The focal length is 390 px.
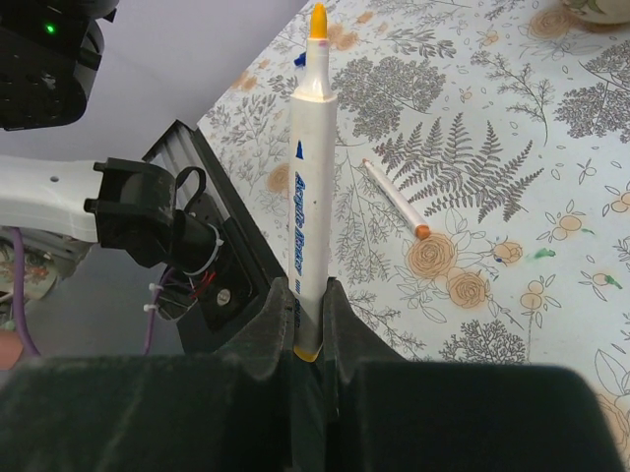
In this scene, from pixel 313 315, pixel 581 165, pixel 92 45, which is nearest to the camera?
pixel 313 315

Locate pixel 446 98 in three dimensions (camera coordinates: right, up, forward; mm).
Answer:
(125, 135, 367)

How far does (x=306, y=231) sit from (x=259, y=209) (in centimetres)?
34.7

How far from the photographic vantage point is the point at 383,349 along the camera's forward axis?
0.274ft

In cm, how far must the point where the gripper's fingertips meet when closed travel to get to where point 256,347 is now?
6.7

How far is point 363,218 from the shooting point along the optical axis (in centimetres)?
36.3

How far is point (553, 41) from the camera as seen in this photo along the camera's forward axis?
12.89 inches

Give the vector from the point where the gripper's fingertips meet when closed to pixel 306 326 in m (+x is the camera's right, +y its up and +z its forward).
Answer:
(-0.002, -0.010, -0.020)

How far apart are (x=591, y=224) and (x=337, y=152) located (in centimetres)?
24.4

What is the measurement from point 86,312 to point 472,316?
0.567 metres

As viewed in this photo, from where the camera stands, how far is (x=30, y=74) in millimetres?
228

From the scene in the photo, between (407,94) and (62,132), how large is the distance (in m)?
0.524

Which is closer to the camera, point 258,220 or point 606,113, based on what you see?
point 606,113

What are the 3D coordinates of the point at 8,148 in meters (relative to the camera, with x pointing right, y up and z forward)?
(-0.459, 0.137, 0.572)

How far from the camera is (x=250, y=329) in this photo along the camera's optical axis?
9.6 centimetres

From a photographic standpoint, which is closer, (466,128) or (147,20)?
(466,128)

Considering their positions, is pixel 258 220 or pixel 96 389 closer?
pixel 96 389

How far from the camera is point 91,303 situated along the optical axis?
59.4 centimetres

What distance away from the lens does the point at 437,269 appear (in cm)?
30.3

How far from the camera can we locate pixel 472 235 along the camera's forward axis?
0.299m

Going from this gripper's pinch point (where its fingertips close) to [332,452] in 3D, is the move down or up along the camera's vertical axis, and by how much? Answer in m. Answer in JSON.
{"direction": "down", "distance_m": 0.019}

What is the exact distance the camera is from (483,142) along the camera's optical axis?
0.326m

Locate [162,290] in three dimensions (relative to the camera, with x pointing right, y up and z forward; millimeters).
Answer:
(-197, -65, 497)

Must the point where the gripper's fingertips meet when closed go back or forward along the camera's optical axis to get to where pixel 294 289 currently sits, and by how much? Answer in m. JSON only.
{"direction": "back", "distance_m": 0.022}

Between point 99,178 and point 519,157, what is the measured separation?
361mm

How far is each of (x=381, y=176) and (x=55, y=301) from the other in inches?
24.43

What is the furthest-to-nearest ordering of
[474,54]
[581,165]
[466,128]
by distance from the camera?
[474,54] > [466,128] > [581,165]
